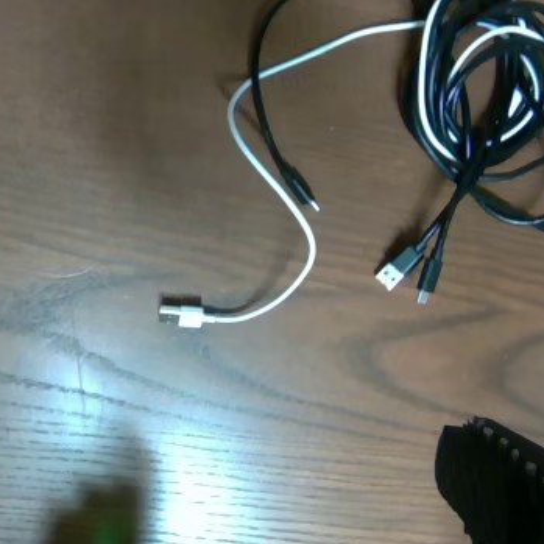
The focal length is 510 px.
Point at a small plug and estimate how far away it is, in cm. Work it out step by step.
Position in the image: (402, 265)
Opposite edges: (382, 284), (417, 248)
Size in pixels = √((417 - 382)² + (284 - 248)²) = 50 px
Real size ≈ 3.0 cm
Depth = focal length · real size / size in pixels = 510 · 3.0 / 50 = 30.6 cm
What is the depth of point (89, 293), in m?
0.299
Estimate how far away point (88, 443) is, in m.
0.308
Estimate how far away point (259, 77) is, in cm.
29.9
